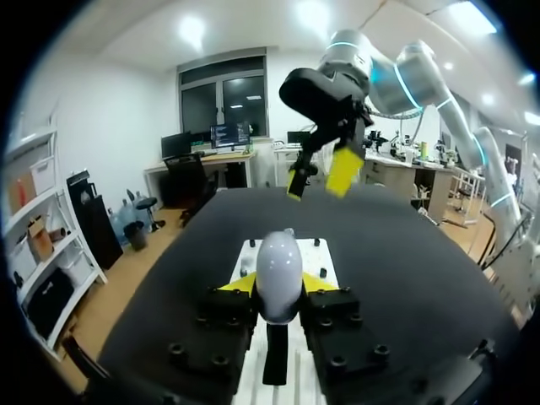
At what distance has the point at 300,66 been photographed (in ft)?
7.057

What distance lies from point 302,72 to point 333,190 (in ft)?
0.492

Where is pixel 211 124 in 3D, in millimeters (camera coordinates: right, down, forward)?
(-1156, -1421, 2696)

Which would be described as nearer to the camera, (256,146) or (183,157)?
(183,157)

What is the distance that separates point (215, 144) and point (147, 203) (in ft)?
4.043

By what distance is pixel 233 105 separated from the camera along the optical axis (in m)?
2.557

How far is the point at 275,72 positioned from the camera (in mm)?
2217

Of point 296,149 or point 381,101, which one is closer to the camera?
point 381,101

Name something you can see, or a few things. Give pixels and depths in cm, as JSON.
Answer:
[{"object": "case", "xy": [278, 271], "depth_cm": 7.7}]

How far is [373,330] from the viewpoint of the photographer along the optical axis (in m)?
0.153

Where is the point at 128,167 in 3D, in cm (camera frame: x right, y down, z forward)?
(-206.6, -53.8, 176.8)

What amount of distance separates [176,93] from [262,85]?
5.359 ft

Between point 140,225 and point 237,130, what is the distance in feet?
5.727

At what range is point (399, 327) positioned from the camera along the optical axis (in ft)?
0.470

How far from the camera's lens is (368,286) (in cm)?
22.1

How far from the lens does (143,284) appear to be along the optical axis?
0.744 feet

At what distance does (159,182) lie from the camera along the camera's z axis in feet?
8.229

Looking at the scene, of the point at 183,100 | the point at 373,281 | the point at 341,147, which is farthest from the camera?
the point at 183,100
